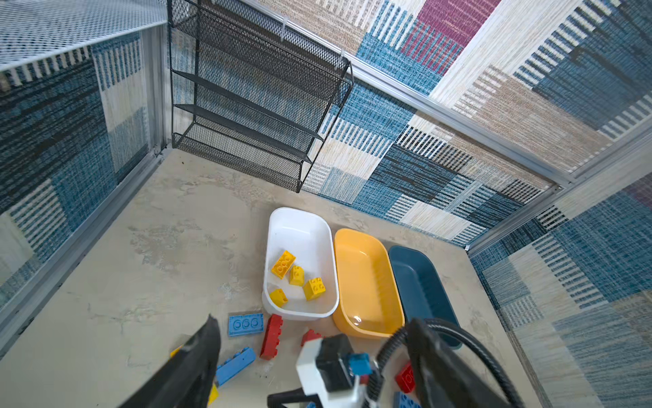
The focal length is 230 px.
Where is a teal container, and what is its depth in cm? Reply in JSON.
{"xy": [419, 282], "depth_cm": 68.3}
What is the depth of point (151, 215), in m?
0.498
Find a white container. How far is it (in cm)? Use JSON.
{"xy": [299, 215], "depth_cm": 60.8}
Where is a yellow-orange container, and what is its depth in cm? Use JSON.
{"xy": [367, 282], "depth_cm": 60.2}
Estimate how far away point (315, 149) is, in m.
0.685
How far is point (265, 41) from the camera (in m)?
0.505
